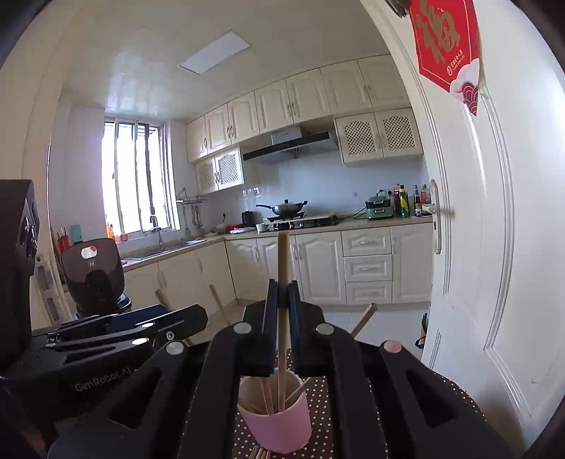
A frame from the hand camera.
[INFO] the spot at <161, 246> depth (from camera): 1.7 m.
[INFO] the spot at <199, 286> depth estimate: 1.6 m.
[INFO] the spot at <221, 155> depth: 1.9 m.
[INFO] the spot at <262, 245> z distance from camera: 1.8 m.
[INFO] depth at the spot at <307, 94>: 1.5 m.
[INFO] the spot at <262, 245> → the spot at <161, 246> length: 0.9 m.
